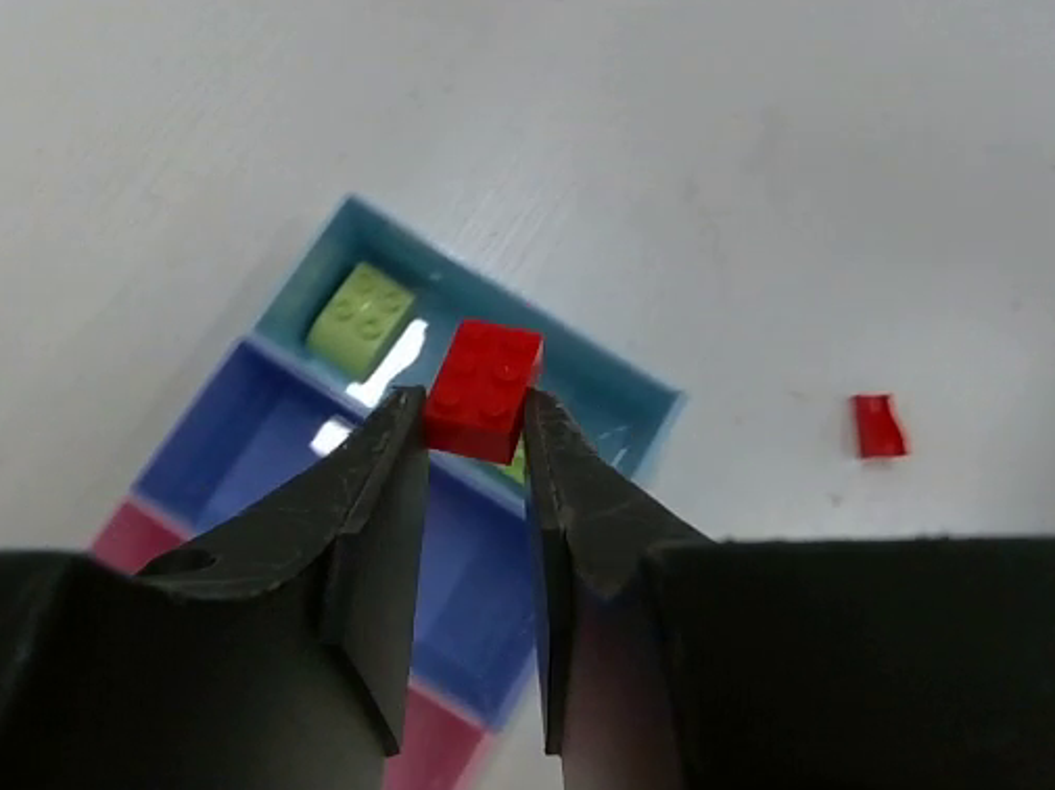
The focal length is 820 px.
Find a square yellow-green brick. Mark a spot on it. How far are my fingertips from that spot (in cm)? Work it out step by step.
Where the fingertips would meet: pixel (471, 407), depth ≈ 14.9 cm
Square yellow-green brick: pixel (364, 316), depth ≈ 38.2 cm
Ahead = object depth − fingertip depth = 38.2 − 14.9 = 23.3 cm
Right of the fingertips ≈ -5.9 cm
Down from the fingertips ≈ -1.7 cm
Total distance = √(ahead² + right² + down²) = √(23.3² + (-5.9)² + (-1.7)²) = 24.1 cm
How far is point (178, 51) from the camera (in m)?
0.437
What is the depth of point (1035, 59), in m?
0.471
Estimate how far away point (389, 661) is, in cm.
11.4
